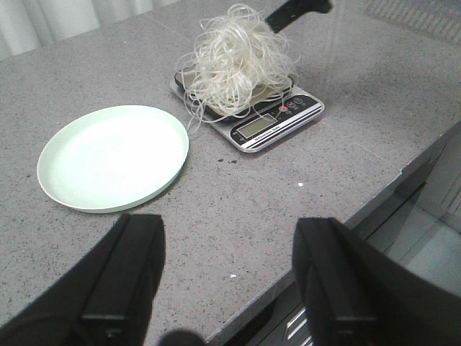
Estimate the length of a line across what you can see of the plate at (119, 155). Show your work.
Actual size ≈ 17.9 cm
Opposite edges: (41, 186), (186, 132)
Size in pixels = √((186 − 41)² + (186 − 132)²) = 155 px
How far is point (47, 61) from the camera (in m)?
0.651
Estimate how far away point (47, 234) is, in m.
0.382
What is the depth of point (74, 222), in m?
0.391
